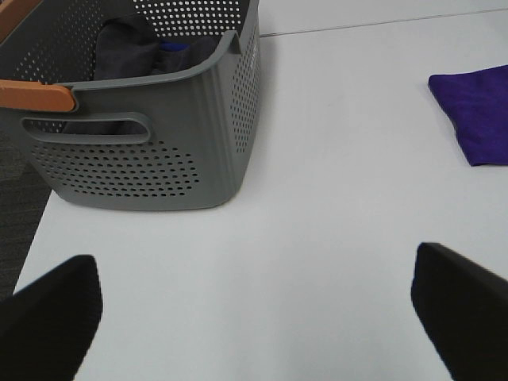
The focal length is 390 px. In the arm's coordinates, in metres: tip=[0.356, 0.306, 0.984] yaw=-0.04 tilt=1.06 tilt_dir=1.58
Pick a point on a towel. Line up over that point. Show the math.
Towel: at (476, 111)
Where the gripper would land: below the image
Error right in the image ≈ 0.246 m
Error up in the image ≈ 0.297 m
Image right, in the arm's axes = (cos(yaw), sin(yaw)) = (cos(-0.04), sin(-0.04)) = (0.999, -0.040)
Image up, in the arm's axes = (-sin(yaw), cos(yaw)) = (0.040, 0.999)
Move = error right × image right + error up × image up = 0.246 × (0.999, -0.040) + 0.297 × (0.040, 0.999) = (0.258, 0.287) m
Goal = tip + move = (0.356, 0.306) + (0.258, 0.287) = (0.614, 0.593) m
Distance to move = √(0.258² + 0.287²) = 0.386 m
Already lined up (within 0.02 m)? 0.386 ≥ 0.02, so no
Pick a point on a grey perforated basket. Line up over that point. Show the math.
Grey perforated basket: at (159, 143)
Where the gripper would land: below the image
Error right in the image ≈ -0.087 m
Error up in the image ≈ 0.180 m
Image right, in the arm's axes = (cos(yaw), sin(yaw)) = (cos(-0.04), sin(-0.04)) = (0.999, -0.040)
Image up, in the arm's axes = (-sin(yaw), cos(yaw)) = (0.040, 0.999)
Move = error right × image right + error up × image up = -0.087 × (0.999, -0.040) + 0.180 × (0.040, 0.999) = (-0.080, 0.183) m
Goal = tip + move = (0.356, 0.306) + (-0.080, 0.183) = (0.276, 0.489) m
Distance to move = √((-0.080)² + 0.183²) = 0.200 m
Already lined up (within 0.02 m)? 0.200 ≥ 0.02, so no
